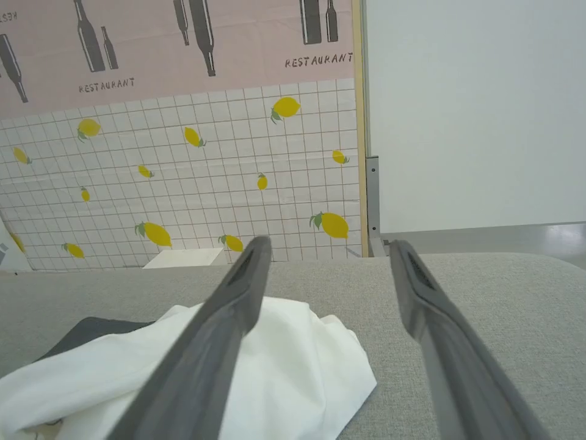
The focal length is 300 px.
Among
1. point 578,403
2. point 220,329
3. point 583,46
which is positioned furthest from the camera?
point 583,46

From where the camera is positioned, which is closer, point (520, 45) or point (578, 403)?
point (578, 403)

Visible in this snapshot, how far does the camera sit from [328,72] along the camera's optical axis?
0.779 metres

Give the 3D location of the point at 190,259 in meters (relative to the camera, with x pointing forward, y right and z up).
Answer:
(1.006, -0.333, -0.127)

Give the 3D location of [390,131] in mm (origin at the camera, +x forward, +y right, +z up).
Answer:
(1005, 336, 304)

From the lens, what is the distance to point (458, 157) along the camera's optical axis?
1.004 meters

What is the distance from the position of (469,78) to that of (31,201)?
1532mm

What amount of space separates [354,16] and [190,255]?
848 mm

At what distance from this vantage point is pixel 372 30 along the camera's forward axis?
0.894m

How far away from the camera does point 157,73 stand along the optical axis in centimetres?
84.9

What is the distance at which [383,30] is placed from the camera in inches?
35.00

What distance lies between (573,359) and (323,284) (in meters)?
0.256

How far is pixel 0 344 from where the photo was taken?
350 millimetres

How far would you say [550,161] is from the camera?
961 mm

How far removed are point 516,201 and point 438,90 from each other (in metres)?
0.506

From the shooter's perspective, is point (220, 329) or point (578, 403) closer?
point (220, 329)

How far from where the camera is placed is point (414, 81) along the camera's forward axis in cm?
93.2

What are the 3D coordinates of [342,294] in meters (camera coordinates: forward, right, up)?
(0.359, 0.060, -0.090)

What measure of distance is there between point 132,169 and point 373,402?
3.242 ft

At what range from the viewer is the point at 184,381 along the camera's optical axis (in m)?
0.068

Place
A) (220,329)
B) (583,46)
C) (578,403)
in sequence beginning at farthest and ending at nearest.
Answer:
(583,46) → (578,403) → (220,329)

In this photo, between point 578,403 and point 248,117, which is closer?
point 578,403

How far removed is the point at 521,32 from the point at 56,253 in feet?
5.769
